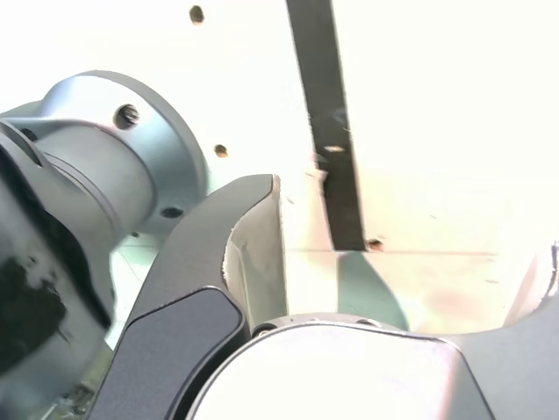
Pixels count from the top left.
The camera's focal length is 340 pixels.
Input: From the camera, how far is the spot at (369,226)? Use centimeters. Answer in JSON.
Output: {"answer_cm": 19.7}
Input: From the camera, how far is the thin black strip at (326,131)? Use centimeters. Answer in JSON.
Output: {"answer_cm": 17.0}
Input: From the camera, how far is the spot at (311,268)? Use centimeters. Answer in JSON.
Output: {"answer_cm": 23.0}
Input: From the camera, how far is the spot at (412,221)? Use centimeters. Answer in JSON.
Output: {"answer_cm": 18.7}
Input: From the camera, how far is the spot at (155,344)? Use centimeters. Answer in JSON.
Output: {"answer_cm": 6.4}
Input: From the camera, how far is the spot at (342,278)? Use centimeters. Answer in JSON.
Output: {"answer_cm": 22.7}
